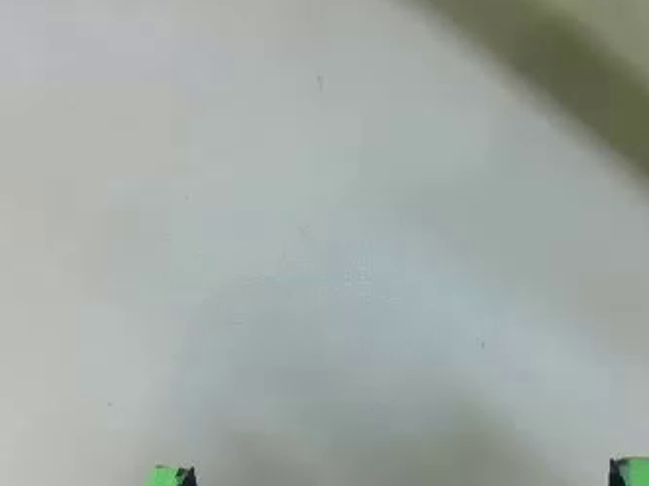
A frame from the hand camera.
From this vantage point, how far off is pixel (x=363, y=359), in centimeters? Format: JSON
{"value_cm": 24}
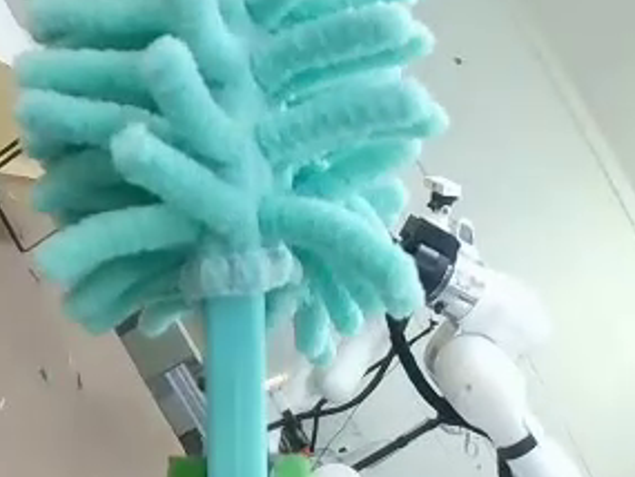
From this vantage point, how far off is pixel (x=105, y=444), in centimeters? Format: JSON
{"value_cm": 104}
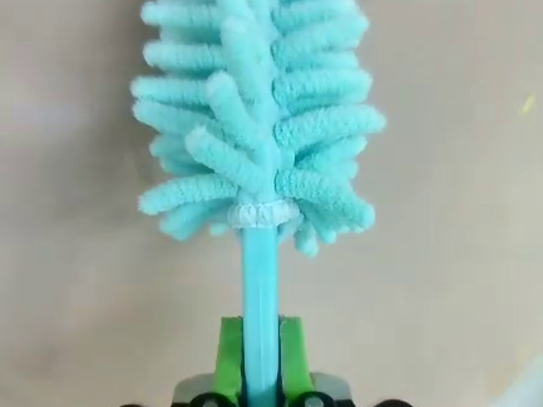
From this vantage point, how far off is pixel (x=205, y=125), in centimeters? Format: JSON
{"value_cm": 12}
